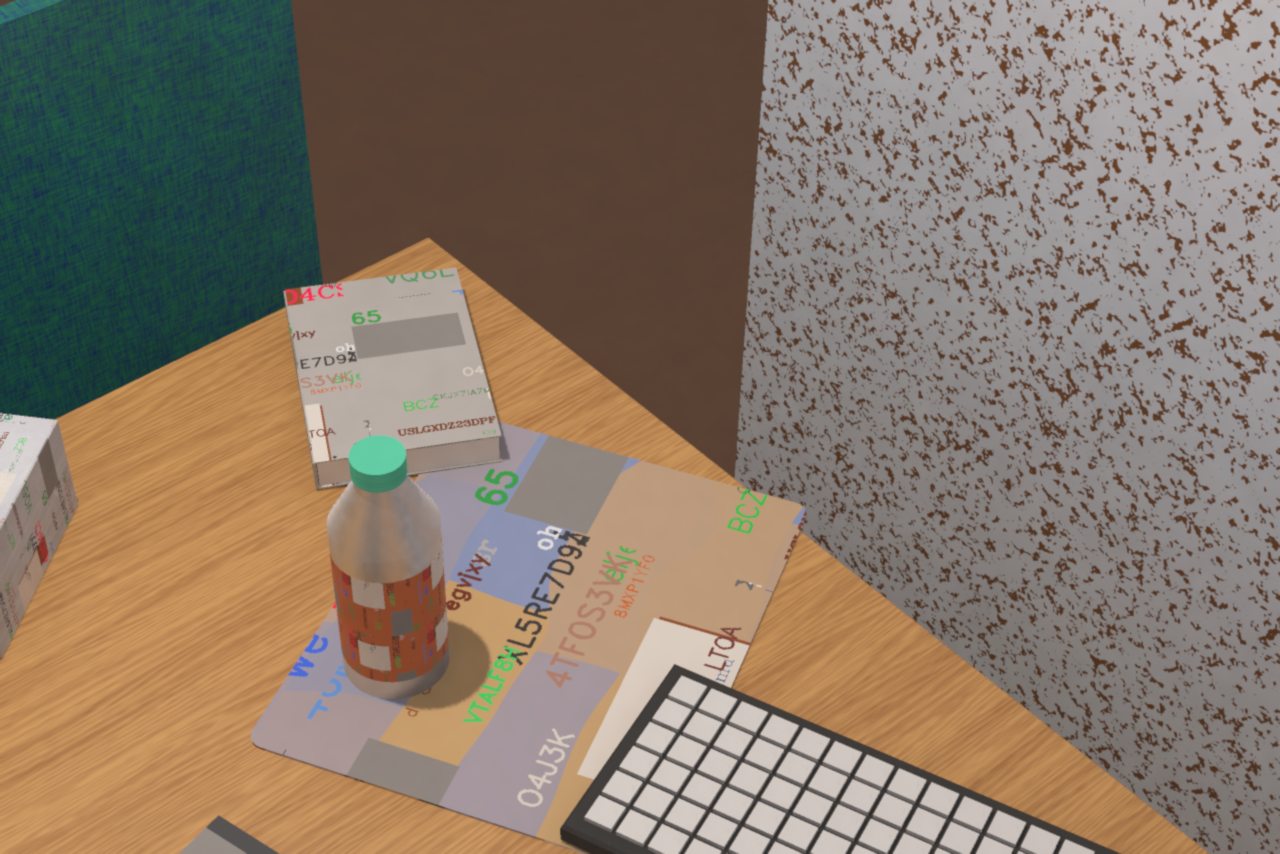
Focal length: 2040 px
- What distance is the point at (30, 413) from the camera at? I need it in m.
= 1.539
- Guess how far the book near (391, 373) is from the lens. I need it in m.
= 1.324
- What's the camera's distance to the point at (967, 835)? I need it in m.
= 1.074
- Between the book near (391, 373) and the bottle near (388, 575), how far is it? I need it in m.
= 0.265
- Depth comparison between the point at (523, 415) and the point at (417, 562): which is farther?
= point at (523, 415)
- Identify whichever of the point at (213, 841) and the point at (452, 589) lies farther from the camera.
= point at (452, 589)
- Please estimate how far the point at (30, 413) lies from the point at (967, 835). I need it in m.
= 0.816
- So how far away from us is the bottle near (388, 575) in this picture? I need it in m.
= 1.086
